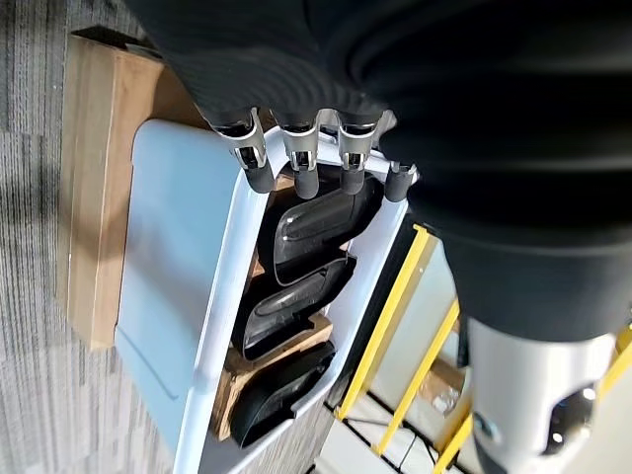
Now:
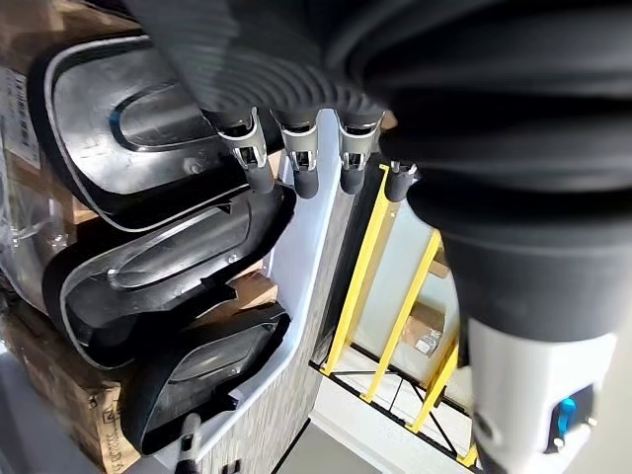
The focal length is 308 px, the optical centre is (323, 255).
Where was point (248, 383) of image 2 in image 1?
[301, 401]
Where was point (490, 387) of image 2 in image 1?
on the gripper
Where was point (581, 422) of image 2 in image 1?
on the gripper
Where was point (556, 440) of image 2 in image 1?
on the gripper
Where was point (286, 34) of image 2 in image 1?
on the gripper
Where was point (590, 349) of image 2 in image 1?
on the gripper
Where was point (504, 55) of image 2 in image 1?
on the gripper
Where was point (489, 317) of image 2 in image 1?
on the gripper
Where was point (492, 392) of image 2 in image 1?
on the gripper
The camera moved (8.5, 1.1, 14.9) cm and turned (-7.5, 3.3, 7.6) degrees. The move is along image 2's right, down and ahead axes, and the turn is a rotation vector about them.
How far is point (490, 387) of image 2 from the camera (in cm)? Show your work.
In image 1: it moves with the camera, so can't triangulate
Estimated depth: about 6.8 cm
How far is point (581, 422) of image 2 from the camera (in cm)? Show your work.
In image 1: it moves with the camera, so can't triangulate
Estimated depth: about 6.2 cm
